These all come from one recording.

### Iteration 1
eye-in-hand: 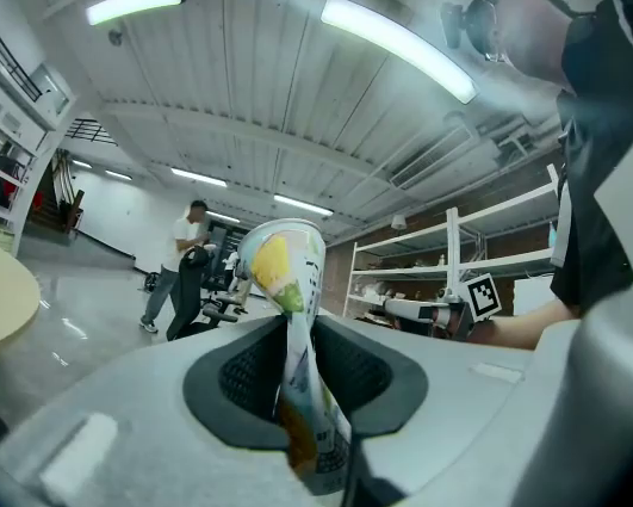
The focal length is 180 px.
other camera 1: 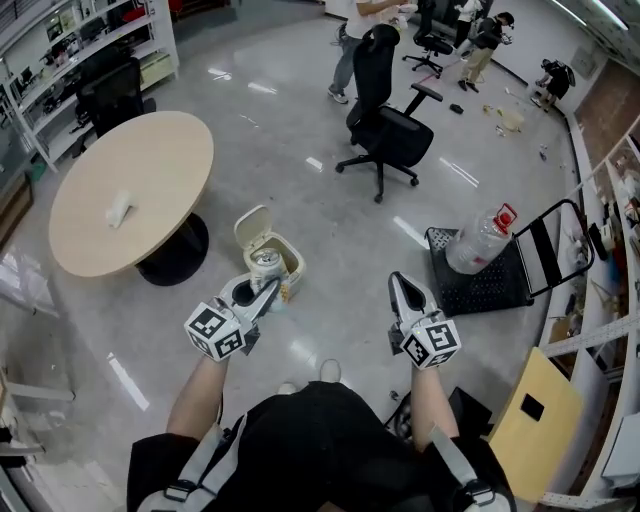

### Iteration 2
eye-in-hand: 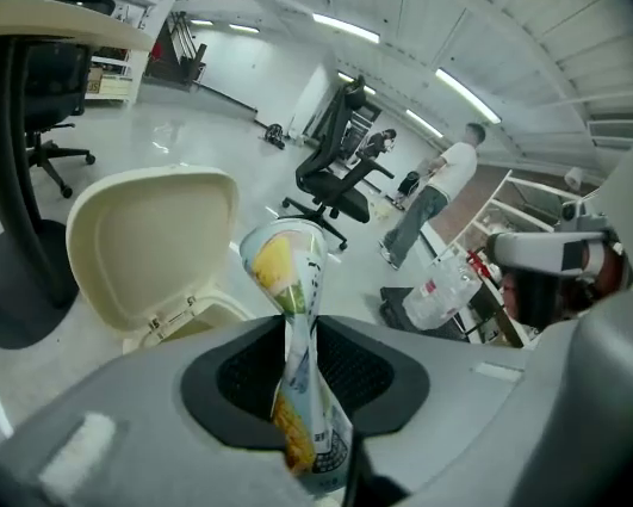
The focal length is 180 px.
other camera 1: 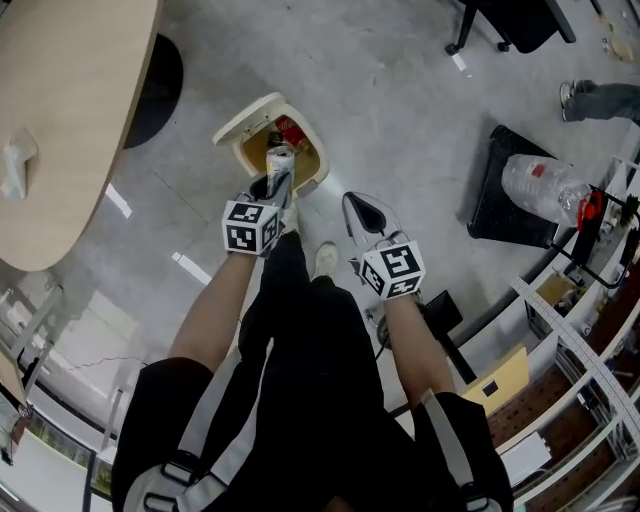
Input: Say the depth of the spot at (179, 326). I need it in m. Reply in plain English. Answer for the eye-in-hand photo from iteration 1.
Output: That's 1.04 metres.
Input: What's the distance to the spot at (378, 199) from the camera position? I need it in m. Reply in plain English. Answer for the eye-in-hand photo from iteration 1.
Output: The spot at (378, 199) sits about 3.41 metres away.
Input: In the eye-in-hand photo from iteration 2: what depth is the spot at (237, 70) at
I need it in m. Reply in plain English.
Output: I'd estimate 3.27 metres.
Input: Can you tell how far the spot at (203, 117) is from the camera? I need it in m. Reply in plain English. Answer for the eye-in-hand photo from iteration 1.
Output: Maybe 1.72 metres.
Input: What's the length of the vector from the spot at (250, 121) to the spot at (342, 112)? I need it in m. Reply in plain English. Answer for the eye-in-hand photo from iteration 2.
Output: About 4.56 metres.
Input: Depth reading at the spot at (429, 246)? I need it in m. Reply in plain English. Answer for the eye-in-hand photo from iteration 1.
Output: Its depth is about 2.41 metres.
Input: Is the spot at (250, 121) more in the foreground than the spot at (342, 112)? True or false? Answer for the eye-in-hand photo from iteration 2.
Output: false
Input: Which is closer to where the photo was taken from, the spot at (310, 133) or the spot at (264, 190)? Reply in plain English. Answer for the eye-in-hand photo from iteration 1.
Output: The closer one is the spot at (310, 133).
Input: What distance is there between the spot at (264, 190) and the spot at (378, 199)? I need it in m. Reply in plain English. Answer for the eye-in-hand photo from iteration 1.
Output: It's about 2.54 metres.
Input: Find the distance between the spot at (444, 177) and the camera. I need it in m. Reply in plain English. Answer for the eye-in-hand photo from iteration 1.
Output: I'd say 1.94 metres.
